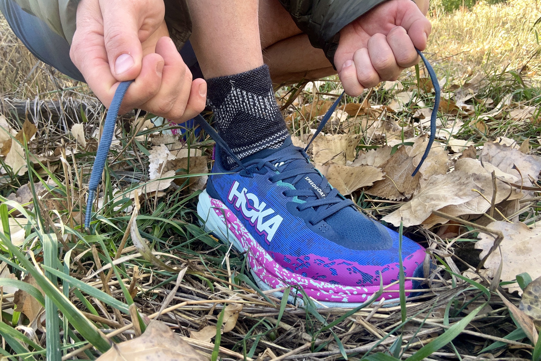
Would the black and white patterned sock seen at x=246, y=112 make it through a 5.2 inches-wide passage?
yes
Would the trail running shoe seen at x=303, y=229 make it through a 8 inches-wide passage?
yes
